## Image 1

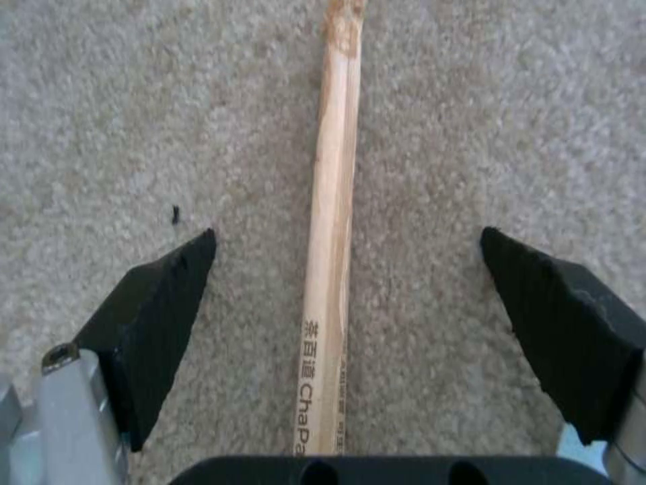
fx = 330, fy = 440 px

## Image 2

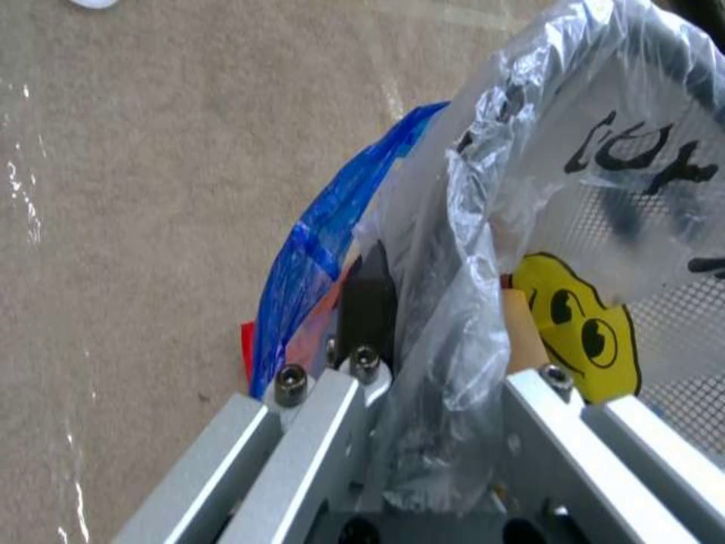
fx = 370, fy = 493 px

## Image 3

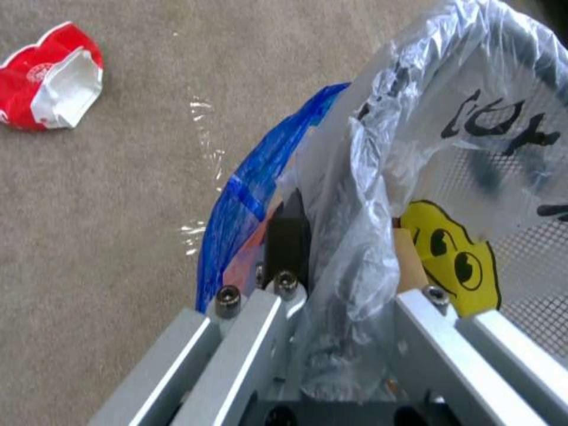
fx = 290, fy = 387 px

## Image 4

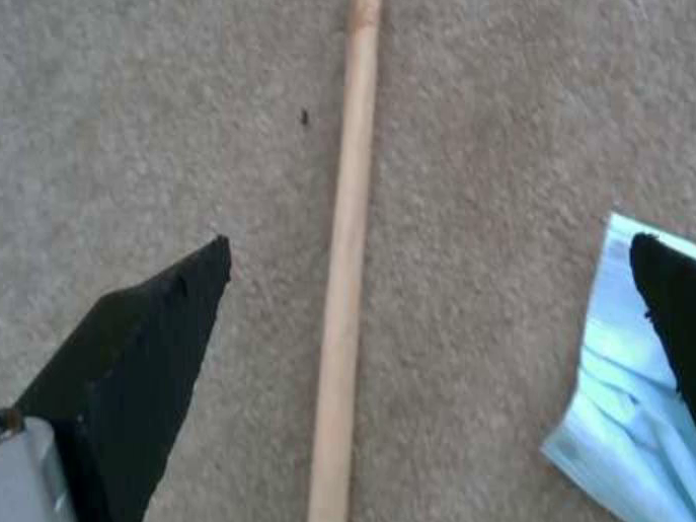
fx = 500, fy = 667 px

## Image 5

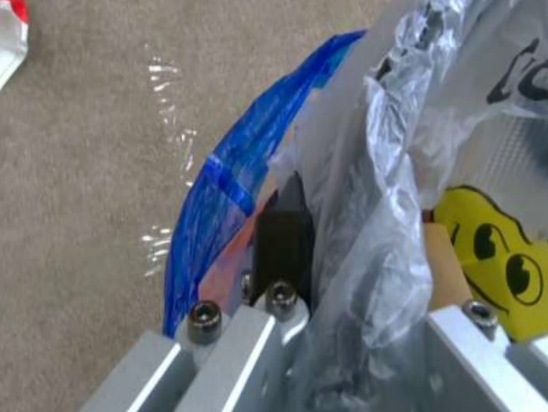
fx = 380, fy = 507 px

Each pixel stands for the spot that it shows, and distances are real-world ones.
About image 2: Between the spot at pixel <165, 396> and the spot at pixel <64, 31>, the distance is 34.8 cm.
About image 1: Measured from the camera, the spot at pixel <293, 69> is 14.4 cm away.
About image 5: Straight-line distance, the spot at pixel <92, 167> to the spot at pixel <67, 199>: 3.6 cm.
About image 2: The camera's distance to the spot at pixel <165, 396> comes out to 38.3 cm.
